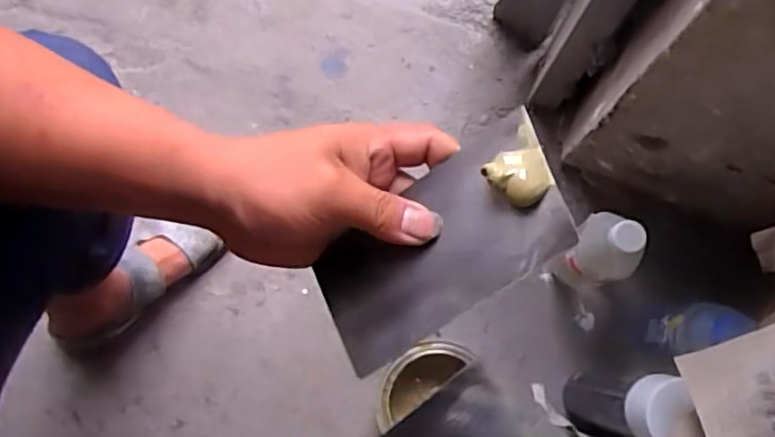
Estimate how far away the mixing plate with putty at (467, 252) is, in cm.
31.7
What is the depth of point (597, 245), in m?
0.68
